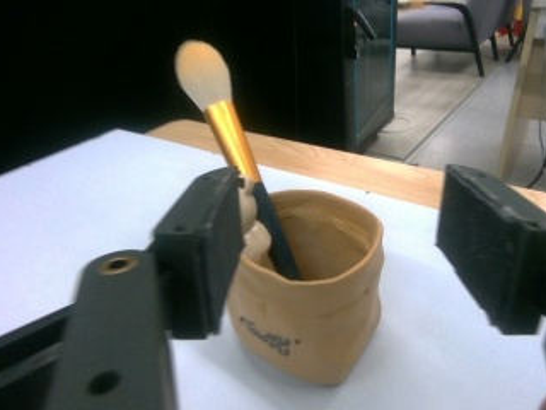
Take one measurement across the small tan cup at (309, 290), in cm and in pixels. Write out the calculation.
True span: about 9.1 cm
Opposite edges: (273, 363), (352, 204)
Apparent span = sqrt((352 - 273)^2 + (363 - 204)^2) = 178 px
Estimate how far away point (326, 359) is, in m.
0.178
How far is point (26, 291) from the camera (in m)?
0.269
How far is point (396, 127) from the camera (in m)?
2.285
